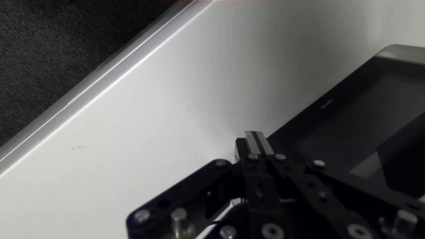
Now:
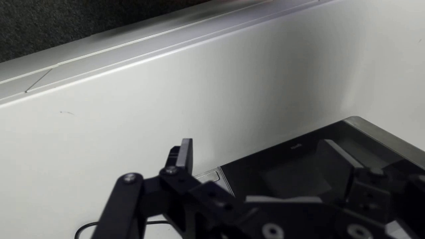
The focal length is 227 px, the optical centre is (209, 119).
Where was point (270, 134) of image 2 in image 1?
[293, 100]
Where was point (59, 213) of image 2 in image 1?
out of view
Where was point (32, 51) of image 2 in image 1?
[58, 98]
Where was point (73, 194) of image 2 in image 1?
[117, 218]
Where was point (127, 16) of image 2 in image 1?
[124, 35]
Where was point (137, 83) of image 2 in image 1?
[132, 95]
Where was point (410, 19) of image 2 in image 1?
out of view
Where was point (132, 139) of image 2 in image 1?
[150, 152]
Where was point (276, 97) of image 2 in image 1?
[285, 58]
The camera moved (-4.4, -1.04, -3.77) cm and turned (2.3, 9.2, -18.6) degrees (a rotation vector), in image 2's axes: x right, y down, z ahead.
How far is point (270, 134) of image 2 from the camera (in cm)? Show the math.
Same point in image 1: (293, 100)
Lens distortion: small
With the camera's turn undone = (293, 100) rotated by (-2.3, -9.2, 18.6) degrees = (254, 130)
Parallax in x = 254 - 270 = -16 px
Pixels from centre = 254 - 209 = 45 px
Depth = (focal length · move right - pixels from centre · move ahead) / parallax = (227 · (-4.4) - 45 · (-3.77)) / (-16) = (-998.8 - (-169.65)) / (-16) = -829.15 / (-16) = 51.8 cm
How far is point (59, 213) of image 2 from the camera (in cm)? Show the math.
Same point in image 1: out of view, so can't triangulate
Estimated depth ≈ 46.6 cm
